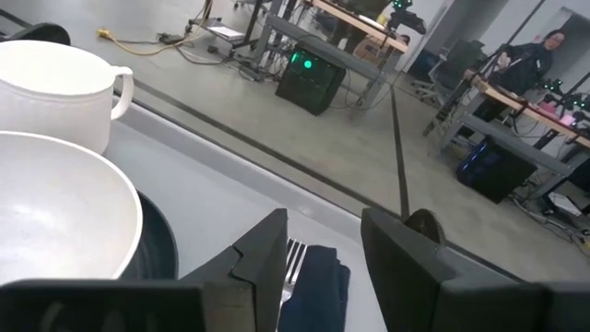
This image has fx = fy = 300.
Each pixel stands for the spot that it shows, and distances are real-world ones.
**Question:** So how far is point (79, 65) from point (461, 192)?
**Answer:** 297.5 cm

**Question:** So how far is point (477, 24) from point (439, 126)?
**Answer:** 157.5 cm

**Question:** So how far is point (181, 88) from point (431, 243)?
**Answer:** 223.5 cm

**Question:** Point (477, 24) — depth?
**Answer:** 378.4 cm

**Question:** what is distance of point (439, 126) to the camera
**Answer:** 339.9 cm

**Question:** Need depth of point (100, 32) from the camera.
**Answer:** 220.0 cm

